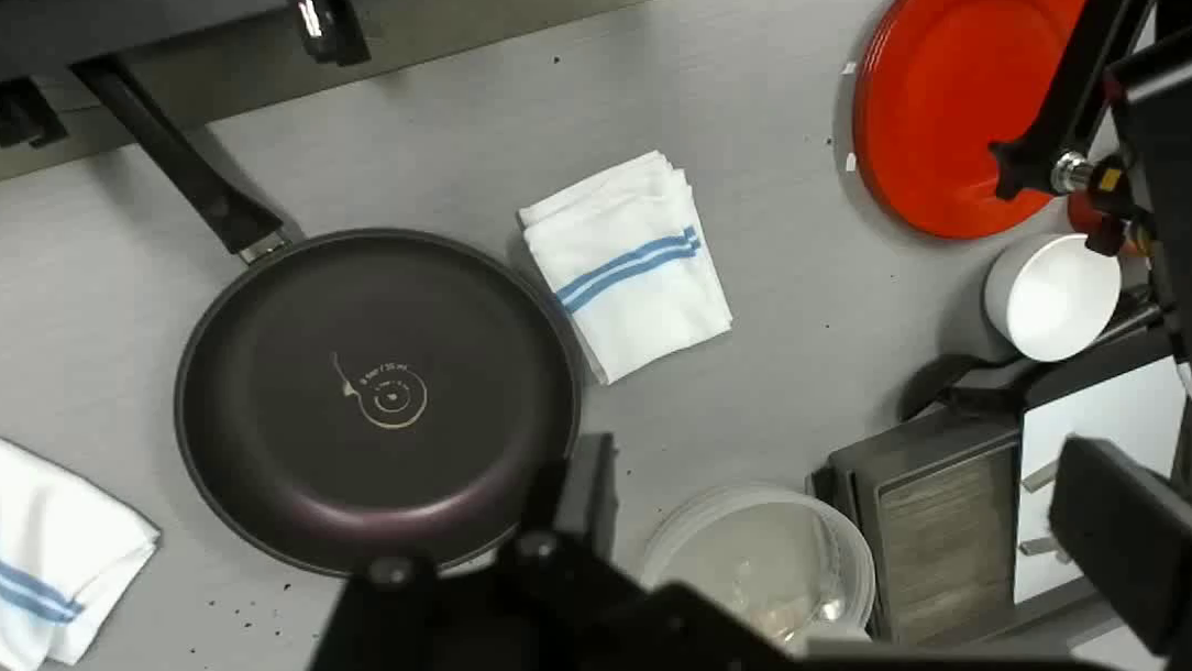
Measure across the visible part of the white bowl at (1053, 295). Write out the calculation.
Real span ≈ 12.9 cm
Edges: (999, 255), (1102, 330)
Span in the image = √((1102 − 999)² + (330 − 255)²) = 127 px
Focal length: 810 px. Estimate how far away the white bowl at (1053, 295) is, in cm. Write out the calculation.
Distance = focal length × real span / span in the image = 810 × 12.9 / 127 = 82.3 cm
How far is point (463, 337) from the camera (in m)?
0.686
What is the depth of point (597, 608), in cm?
10.1
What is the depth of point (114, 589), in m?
0.675
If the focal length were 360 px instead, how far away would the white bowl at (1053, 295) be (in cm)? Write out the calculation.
Distance = focal length × real span / span in the image = 360 × 12.9 / 127 = 36.6 cm
